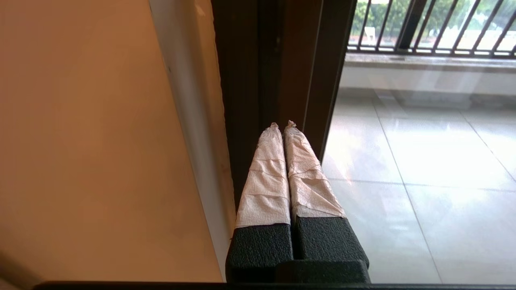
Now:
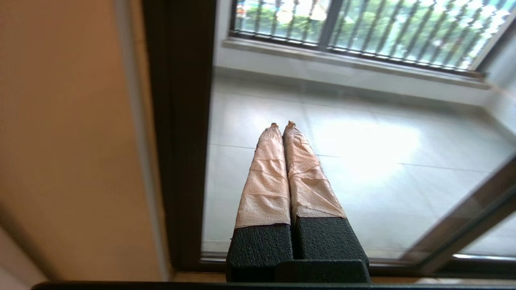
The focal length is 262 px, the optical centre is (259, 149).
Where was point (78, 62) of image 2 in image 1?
[150, 191]
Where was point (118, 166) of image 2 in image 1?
[197, 272]
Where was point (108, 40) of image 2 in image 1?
[184, 174]
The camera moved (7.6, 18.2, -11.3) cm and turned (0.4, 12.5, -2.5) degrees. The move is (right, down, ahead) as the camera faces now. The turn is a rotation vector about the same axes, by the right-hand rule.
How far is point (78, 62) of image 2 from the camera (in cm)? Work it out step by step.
Match in image 1: (150, 191)
Lens distortion: small
Without the rotation = (150, 191) rotated by (-0.4, -12.5, 2.5) degrees = (73, 192)
Shift in y = 192 − 62 = 130 px
Pixels from centre = 192 − 149 = 43 px
Depth = (focal length × move down − pixels from centre × move ahead) / shift = (262 × 18.2 − 43 × (-11.3)) / 130 = (4768.4 − (-485.9)) / 130 = 5254.3 / 130 = 40.4 cm
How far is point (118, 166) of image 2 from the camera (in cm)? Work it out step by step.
Match in image 1: (197, 272)
Lens distortion: small
Without the rotation = (197, 272) rotated by (-0.4, -12.5, 2.5) degrees = (126, 280)
Shift in y = 280 − 166 = 114 px
Pixels from centre = 280 − 149 = 131 px
Depth = (focal length × move down − pixels from centre × move ahead) / shift = (262 × 18.2 − 131 × (-11.3)) / 114 = (4768.4 − (-1480.3)) / 114 = 6248.7 / 114 = 54.8 cm
